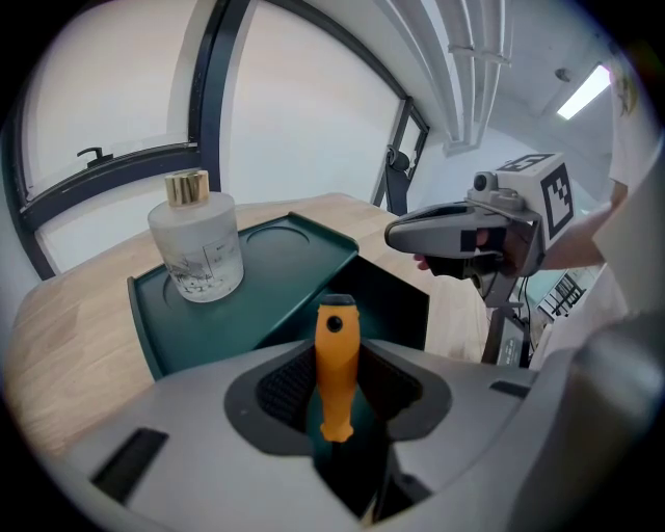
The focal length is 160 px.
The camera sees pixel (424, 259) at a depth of 16.7cm.
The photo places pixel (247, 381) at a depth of 5.2cm.
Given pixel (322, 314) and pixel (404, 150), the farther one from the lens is pixel (404, 150).
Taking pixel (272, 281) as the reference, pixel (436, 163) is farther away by 159.1cm.
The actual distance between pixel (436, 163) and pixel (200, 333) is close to 271.8cm.
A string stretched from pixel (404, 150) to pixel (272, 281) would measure 224.6cm.
